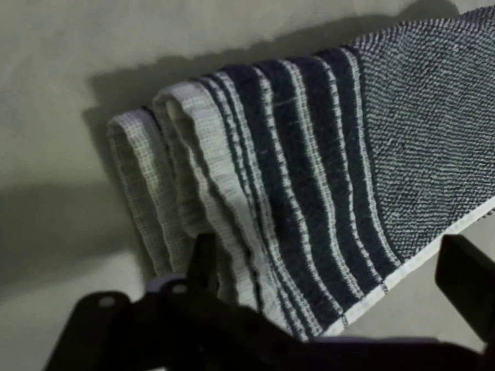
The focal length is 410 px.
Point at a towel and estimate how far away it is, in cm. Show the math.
Pixel: (331, 156)
Edges: (317, 53), (378, 300)
Span in the image = √((378 - 317)² + (300 - 53)²) = 254 px
True span ≈ 13.5 cm
Depth = focal length · true span / span in the image = 410 · 13.5 / 254 = 21.8 cm
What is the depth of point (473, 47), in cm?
26.9
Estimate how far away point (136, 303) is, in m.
0.116
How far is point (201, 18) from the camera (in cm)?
20.6
